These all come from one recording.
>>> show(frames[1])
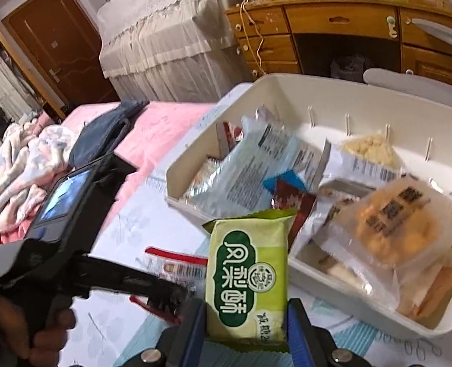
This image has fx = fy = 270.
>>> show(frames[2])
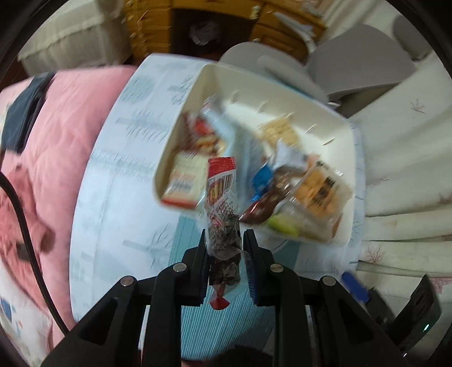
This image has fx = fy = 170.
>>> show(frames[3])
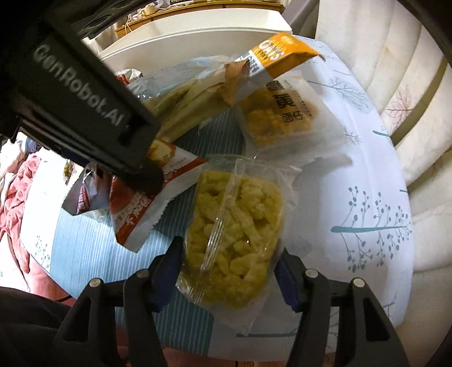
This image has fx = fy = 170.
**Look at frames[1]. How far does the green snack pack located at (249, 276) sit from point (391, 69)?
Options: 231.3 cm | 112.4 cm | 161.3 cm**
161.3 cm

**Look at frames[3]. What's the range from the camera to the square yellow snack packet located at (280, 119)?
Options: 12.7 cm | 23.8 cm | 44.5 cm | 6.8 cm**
12.7 cm

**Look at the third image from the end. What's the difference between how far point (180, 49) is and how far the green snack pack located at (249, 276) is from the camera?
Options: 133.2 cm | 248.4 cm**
133.2 cm

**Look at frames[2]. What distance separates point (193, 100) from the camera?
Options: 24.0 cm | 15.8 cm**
24.0 cm

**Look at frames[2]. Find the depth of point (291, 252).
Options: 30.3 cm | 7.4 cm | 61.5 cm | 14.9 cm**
30.3 cm

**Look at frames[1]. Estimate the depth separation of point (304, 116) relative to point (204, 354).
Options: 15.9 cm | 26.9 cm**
15.9 cm

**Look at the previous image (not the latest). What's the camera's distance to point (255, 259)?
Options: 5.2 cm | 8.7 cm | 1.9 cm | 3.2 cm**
8.7 cm

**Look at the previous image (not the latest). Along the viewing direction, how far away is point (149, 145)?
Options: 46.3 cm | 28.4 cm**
28.4 cm

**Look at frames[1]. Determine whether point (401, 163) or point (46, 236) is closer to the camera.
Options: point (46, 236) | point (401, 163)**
point (46, 236)

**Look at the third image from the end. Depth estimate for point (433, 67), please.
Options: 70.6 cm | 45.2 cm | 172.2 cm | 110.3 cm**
70.6 cm

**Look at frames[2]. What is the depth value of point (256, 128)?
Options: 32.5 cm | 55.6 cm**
32.5 cm

